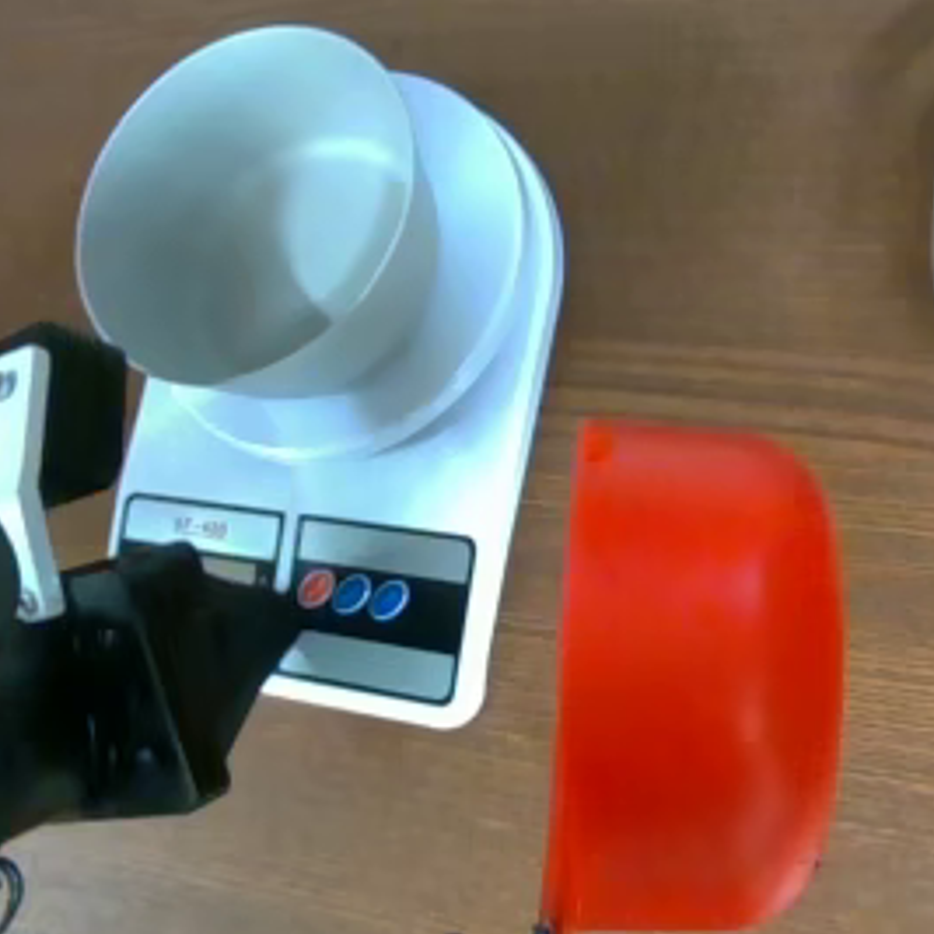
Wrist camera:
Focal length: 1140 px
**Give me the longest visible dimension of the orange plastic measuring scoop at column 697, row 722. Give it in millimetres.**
45 mm

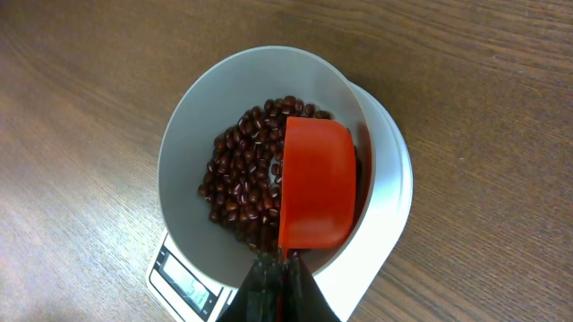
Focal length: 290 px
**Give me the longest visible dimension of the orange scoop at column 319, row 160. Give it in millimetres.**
50 mm

